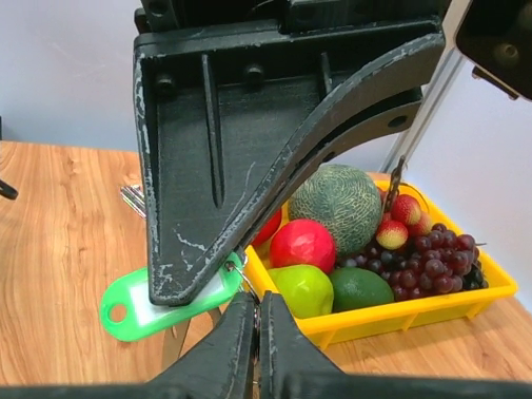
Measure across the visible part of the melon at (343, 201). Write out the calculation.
Physical size: about 8.5 cm
Endpoints: (325, 226), (365, 173)
Size in the image = sqrt((365 - 325)^2 + (226 - 173)^2) = 66 px
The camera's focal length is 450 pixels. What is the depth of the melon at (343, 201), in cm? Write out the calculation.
Depth = focal length * physical size / size in the image = 450 * 8.5 / 66 = 58.0 cm
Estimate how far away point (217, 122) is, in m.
0.147
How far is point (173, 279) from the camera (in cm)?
13.9
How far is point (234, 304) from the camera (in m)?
0.131
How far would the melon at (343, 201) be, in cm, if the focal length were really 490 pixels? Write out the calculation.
Depth = focal length * physical size / size in the image = 490 * 8.5 / 66 = 63.1 cm
